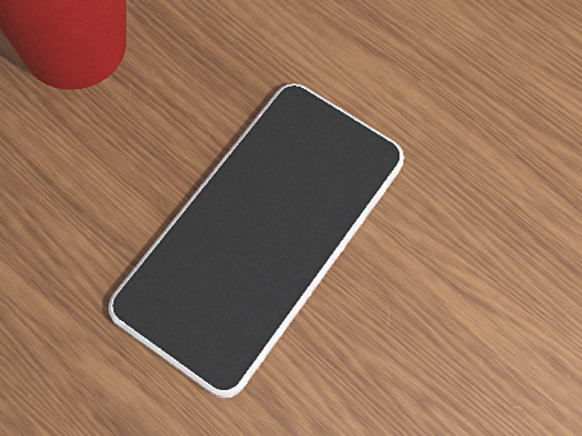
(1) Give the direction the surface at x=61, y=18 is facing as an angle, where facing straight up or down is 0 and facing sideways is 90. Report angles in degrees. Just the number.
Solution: 83
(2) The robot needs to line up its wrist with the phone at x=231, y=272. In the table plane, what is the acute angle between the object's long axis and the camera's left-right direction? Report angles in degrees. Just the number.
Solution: 55
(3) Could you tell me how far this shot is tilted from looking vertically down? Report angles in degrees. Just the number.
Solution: 22
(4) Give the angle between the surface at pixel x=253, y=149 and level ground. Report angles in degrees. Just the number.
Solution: 0
